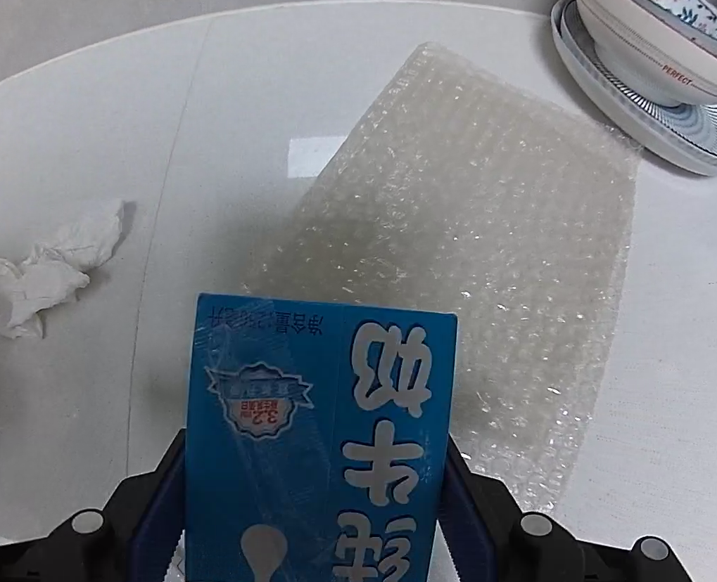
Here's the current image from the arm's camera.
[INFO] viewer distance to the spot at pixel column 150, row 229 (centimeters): 22
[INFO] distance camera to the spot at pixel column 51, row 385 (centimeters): 19
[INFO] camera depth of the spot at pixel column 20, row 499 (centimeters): 17
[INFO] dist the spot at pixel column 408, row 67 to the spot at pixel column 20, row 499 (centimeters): 36
